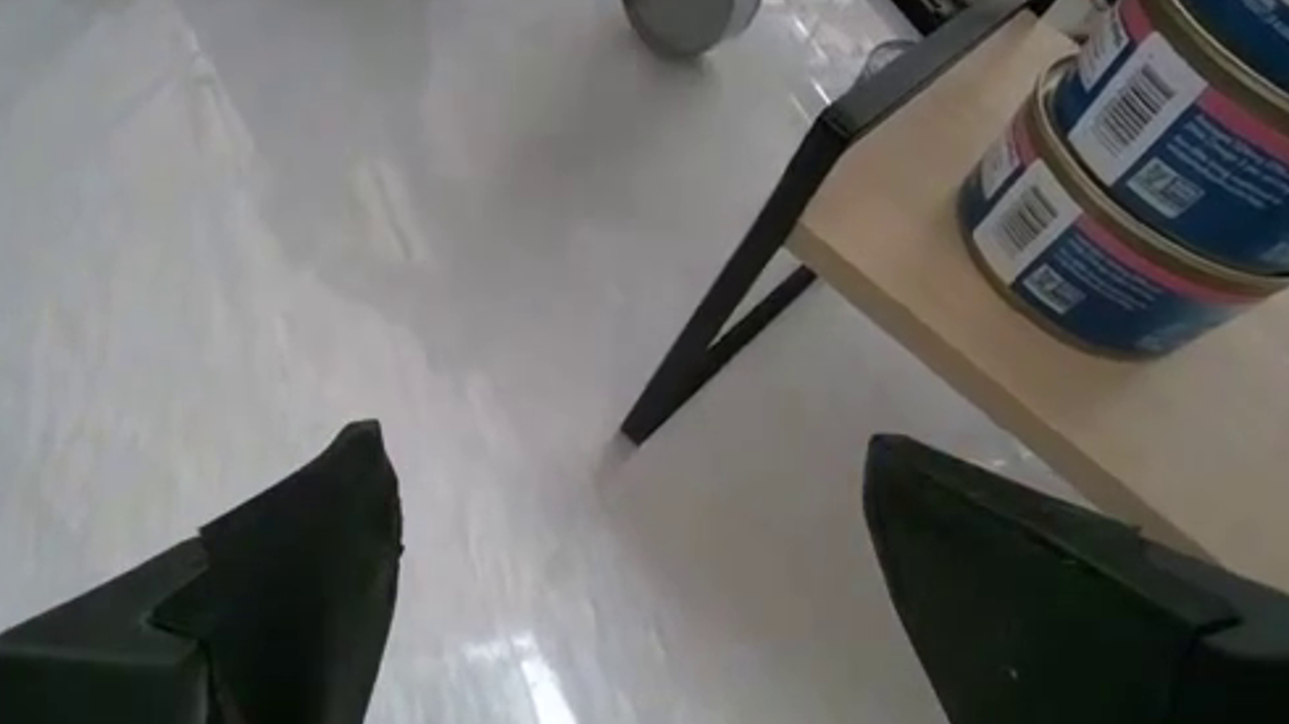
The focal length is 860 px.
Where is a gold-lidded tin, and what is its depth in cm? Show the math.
Location: (1116, 288)
Edge pixels: (999, 142), (1199, 333)
Apparent size = √((1199 − 999)² + (333 − 142)²) = 277 px
Physical size ≈ 7.3 cm
Distance = focal length × physical size / apparent size = 860 × 7.3 / 277 = 22.7 cm
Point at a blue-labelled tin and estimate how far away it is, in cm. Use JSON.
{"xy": [1256, 180], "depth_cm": 19.0}
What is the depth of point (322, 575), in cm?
7.8
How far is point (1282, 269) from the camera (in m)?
0.20
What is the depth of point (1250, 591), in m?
0.07
